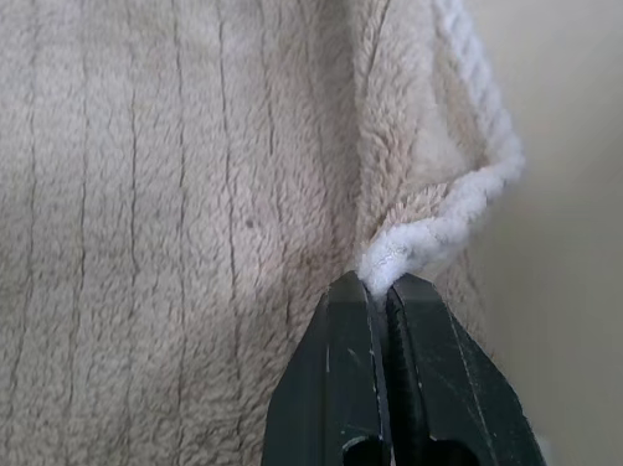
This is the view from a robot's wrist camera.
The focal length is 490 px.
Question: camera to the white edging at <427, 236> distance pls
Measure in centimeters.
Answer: ~9.1 cm

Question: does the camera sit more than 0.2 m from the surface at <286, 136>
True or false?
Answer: false

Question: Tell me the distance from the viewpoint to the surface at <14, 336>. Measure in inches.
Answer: ~3.7 in

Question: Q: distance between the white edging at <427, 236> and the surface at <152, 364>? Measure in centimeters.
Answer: ~5.7 cm

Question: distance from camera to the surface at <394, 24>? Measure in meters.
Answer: ~0.112 m

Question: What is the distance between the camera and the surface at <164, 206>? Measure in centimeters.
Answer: ~10.6 cm

